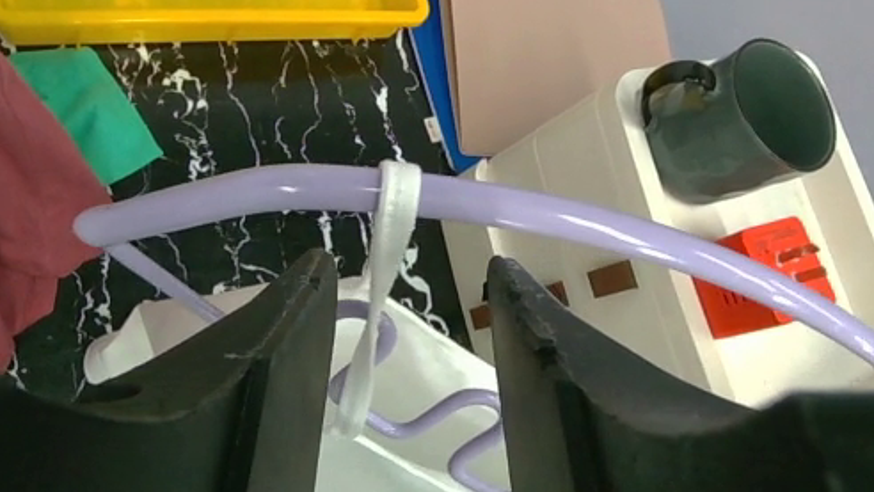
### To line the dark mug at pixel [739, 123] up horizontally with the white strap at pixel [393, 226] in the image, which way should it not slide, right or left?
right

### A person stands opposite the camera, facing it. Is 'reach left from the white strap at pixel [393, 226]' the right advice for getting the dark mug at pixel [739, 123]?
yes

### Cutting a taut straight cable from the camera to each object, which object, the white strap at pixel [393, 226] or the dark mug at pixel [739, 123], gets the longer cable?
the dark mug

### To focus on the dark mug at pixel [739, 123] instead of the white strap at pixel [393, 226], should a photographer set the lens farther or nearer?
farther

